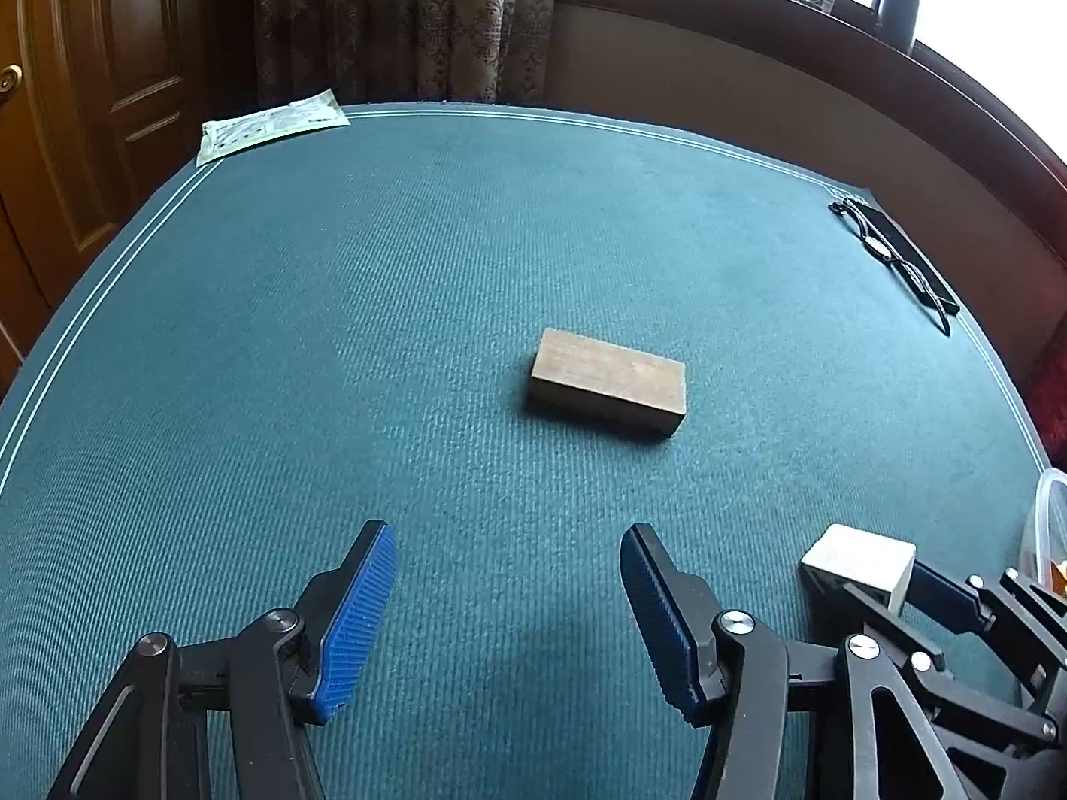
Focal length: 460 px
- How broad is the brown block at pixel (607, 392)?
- Just about 1.2 inches.
